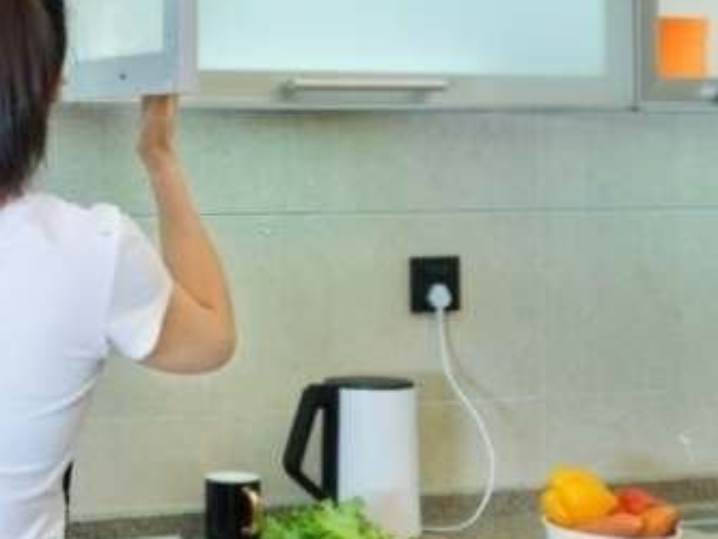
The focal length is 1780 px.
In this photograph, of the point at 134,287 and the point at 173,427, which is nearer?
the point at 134,287

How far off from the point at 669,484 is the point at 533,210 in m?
0.51

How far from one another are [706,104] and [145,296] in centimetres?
124

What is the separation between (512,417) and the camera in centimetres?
284

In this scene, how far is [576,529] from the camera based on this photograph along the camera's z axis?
245cm

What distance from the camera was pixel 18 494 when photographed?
5.18ft

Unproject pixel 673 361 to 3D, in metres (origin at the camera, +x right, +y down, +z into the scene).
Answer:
(0.51, 0.15, 2.97)

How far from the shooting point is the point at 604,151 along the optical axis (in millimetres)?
2915

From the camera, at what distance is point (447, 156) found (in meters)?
2.79

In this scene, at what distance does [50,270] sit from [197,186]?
1093 millimetres

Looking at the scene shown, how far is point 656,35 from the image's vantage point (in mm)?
2568

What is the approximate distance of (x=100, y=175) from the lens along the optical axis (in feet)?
8.24

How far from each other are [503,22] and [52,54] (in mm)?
1072

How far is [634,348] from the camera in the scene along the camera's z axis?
9.64 ft

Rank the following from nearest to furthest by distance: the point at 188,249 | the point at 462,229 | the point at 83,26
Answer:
the point at 188,249 < the point at 83,26 < the point at 462,229

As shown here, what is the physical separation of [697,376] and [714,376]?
0.03 meters

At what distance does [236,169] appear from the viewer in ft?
8.65

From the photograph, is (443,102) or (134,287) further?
(443,102)

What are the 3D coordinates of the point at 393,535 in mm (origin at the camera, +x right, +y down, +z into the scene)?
(47, 378, 2544)

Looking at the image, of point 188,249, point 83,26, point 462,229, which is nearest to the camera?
point 188,249

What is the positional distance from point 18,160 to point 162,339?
236mm

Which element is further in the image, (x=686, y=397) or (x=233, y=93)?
(x=686, y=397)

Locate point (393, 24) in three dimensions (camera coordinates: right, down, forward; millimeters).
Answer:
(45, -334, 2456)
